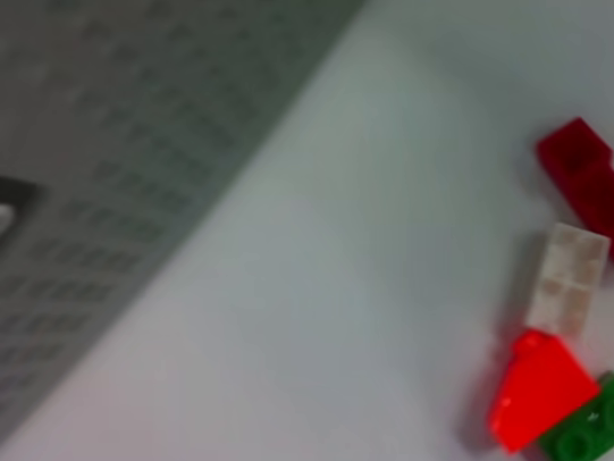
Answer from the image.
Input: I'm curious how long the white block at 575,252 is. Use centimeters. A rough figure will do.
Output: 3 cm.
